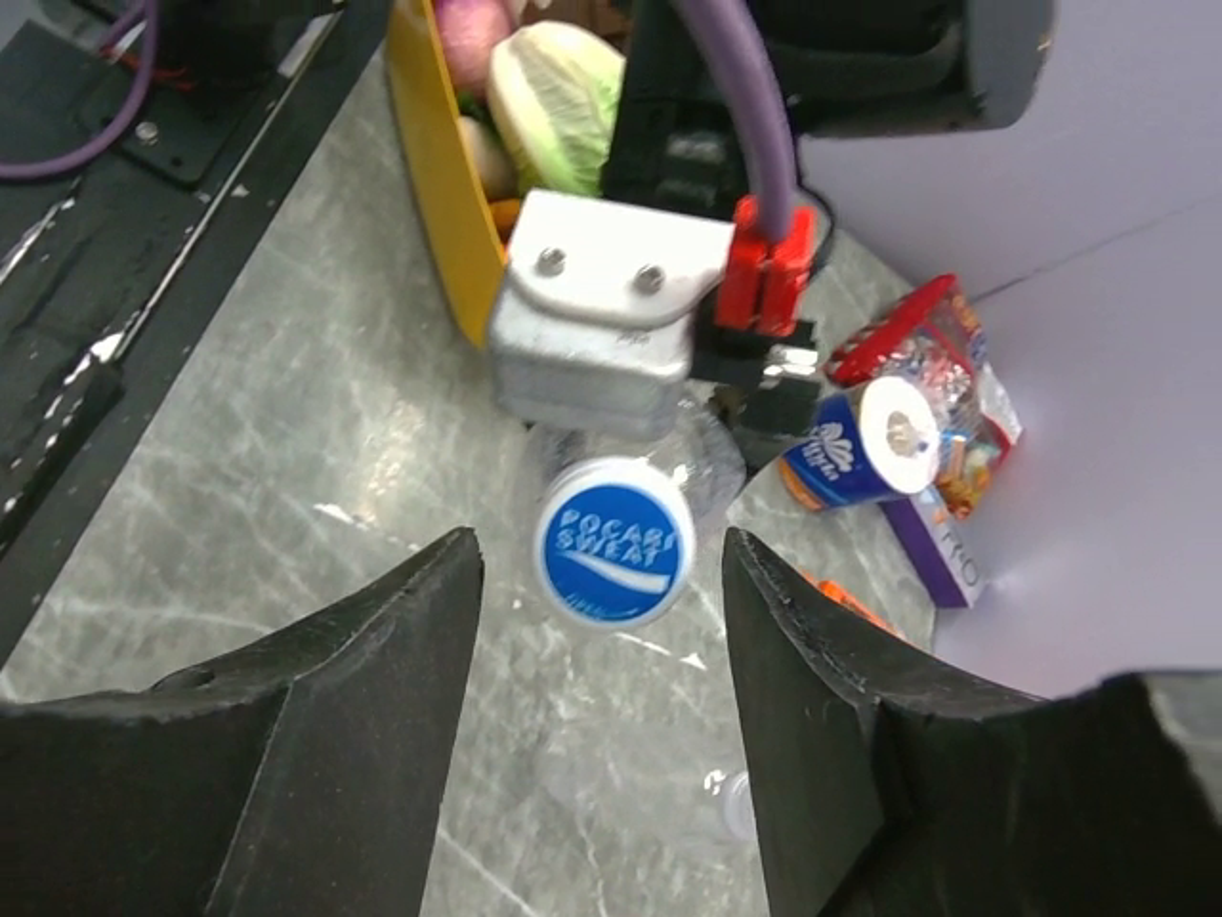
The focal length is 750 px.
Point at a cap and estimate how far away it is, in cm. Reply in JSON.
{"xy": [611, 543], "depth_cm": 13.3}
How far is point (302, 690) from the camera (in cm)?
7.2
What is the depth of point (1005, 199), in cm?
78.5
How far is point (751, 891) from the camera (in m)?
0.59
